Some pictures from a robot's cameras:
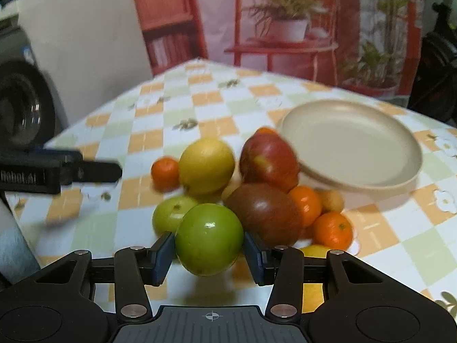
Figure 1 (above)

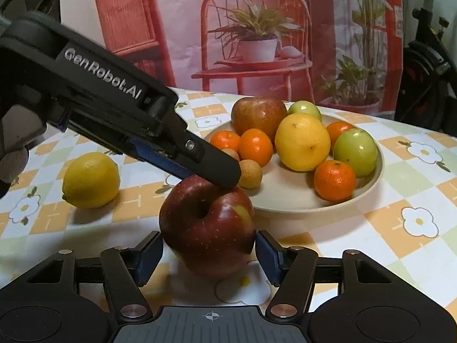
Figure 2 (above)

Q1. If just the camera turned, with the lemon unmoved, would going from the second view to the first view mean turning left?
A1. Yes.

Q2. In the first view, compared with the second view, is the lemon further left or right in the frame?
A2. Right.

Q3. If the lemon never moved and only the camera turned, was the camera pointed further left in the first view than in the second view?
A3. Yes.

